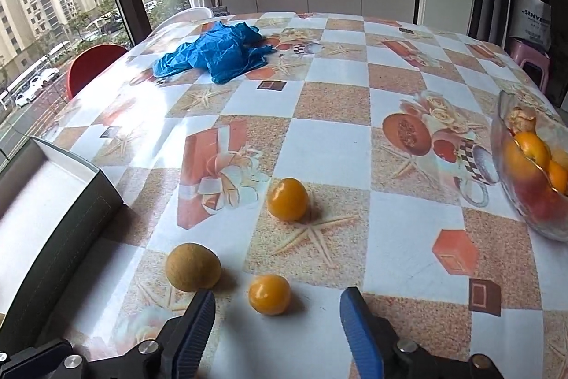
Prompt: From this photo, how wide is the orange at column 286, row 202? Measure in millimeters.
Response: 22 mm.

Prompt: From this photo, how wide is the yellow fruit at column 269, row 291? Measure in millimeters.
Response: 19 mm.

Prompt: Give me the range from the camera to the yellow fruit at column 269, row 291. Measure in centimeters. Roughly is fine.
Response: 11 cm.

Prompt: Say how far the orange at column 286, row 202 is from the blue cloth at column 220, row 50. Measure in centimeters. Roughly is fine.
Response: 23 cm.

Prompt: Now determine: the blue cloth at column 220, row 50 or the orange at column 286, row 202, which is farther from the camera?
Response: The blue cloth.

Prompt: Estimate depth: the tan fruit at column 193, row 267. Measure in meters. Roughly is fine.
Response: 0.12 m.

